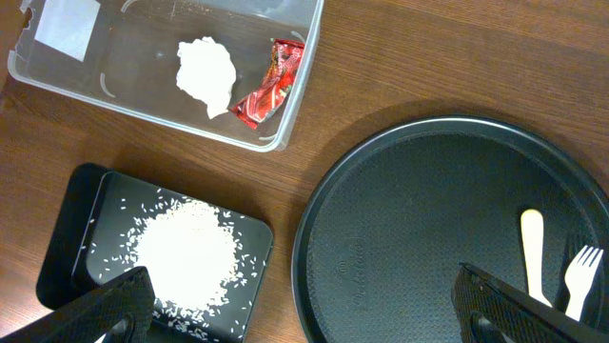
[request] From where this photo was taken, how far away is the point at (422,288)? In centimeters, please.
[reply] I'd estimate 36.5 centimeters.
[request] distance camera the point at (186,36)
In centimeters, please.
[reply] Estimated at 42.4 centimeters.
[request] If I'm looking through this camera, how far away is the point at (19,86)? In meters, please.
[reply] I'd estimate 0.453 meters.
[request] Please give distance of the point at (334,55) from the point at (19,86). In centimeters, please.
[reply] About 46.5 centimeters apart.
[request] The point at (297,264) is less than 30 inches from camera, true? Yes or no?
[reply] yes
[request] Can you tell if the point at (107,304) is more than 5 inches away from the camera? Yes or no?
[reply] no
